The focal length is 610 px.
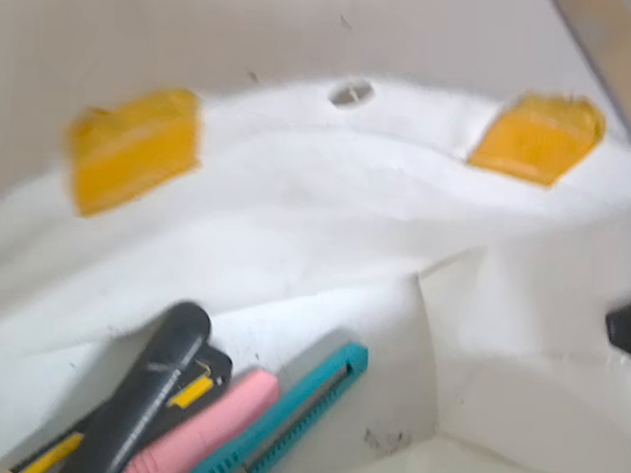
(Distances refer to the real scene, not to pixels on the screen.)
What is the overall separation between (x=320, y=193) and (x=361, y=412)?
20.6 cm

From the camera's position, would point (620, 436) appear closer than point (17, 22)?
Yes

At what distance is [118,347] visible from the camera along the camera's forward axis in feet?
1.170

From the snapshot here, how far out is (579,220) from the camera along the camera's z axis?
0.269 metres

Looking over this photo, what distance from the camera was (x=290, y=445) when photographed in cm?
37.1

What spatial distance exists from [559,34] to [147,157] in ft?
1.671

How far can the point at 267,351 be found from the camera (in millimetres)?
390

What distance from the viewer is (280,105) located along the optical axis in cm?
18.2

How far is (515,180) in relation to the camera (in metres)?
0.232

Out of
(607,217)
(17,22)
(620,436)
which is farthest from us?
(17,22)

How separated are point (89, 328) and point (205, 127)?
197 millimetres

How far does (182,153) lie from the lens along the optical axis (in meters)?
0.181

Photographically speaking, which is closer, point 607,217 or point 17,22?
point 607,217

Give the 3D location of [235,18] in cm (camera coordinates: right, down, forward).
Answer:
(-6.2, -15.4, 44.9)

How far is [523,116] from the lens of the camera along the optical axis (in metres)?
0.209

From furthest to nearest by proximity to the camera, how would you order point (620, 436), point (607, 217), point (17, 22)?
point (17, 22) → point (620, 436) → point (607, 217)

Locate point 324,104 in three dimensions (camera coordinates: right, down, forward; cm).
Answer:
(0.2, -3.9, 18.8)

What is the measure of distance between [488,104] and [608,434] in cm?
18.1

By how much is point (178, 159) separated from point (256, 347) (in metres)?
0.223

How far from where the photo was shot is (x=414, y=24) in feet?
1.683

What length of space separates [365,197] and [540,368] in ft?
0.514

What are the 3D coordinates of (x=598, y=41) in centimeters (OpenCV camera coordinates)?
(29.4, -19.4, 65.7)
